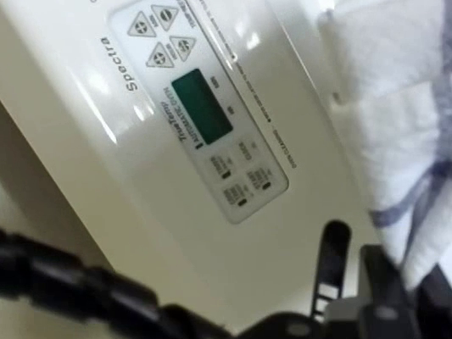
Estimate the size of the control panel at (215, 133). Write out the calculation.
Real size ≈ 14.6 cm
Edge pixels: (140, 0), (258, 208)
Size in the image = sqrt((258 - 140)^2 + (208 - 0)^2) = 239 px
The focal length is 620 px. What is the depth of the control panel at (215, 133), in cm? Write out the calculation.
Depth = focal length * real size / size in the image = 620 * 14.6 / 239 = 37.9 cm
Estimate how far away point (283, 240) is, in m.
0.42
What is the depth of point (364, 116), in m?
0.15
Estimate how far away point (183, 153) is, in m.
0.38
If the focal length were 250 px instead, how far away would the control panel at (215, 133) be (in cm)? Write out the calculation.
Depth = focal length * real size / size in the image = 250 * 14.6 / 239 = 15.3 cm
